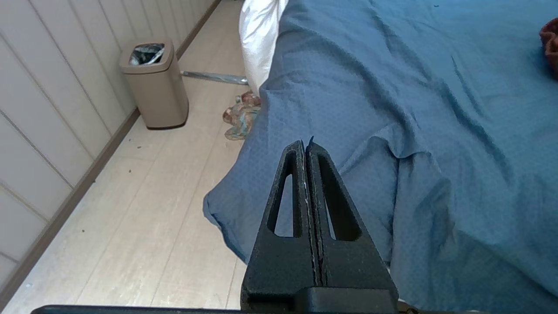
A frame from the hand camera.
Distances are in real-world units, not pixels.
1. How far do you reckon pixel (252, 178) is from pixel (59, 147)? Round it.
0.88 metres.
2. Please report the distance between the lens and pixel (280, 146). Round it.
0.31 metres.
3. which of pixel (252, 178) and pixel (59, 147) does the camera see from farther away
Pixel (59, 147).
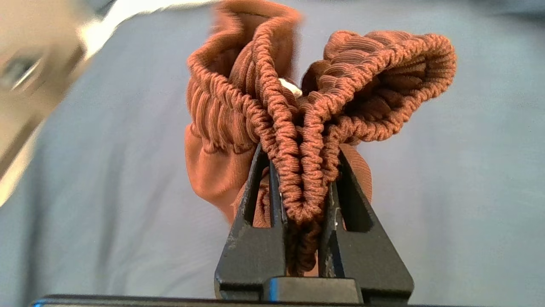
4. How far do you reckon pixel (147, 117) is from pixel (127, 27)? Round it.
0.30 metres.
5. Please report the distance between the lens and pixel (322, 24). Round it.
0.63 metres.
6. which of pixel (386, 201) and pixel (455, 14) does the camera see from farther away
Pixel (455, 14).
